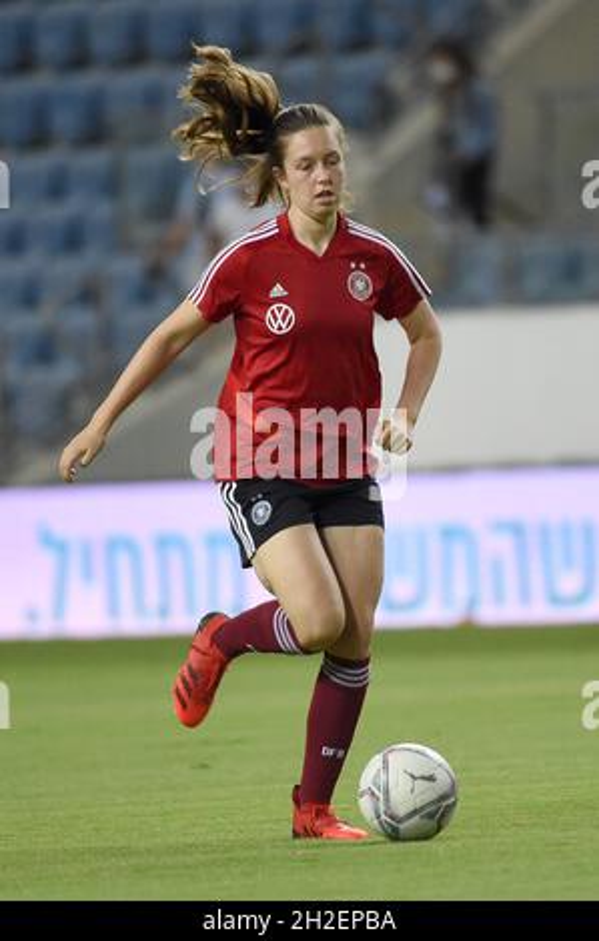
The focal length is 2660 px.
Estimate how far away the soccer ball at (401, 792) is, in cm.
784.4
